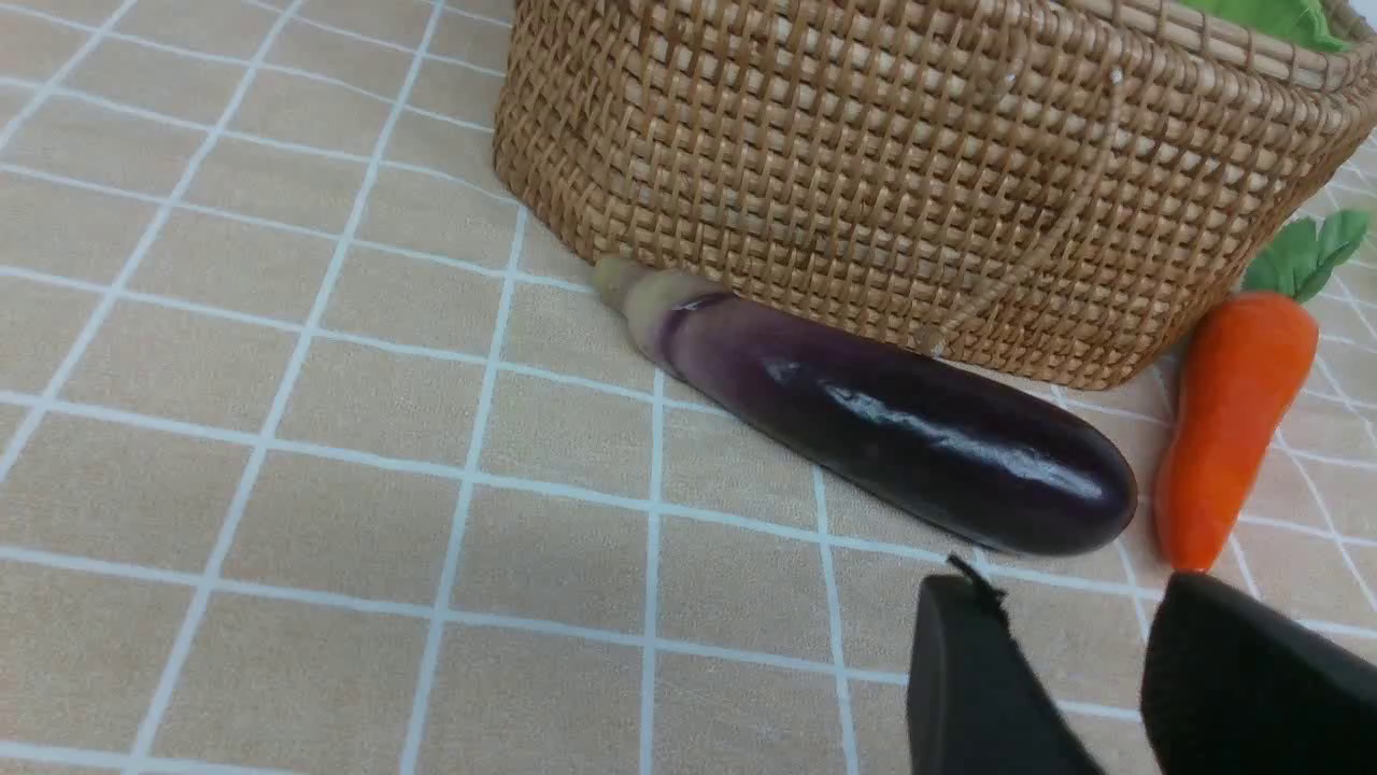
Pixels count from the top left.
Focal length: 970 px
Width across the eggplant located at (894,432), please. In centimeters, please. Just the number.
4
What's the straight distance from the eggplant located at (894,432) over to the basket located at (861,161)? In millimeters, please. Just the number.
78
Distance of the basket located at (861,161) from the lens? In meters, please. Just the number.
0.27
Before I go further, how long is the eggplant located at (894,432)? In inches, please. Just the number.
6
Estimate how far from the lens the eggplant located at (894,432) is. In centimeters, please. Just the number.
25
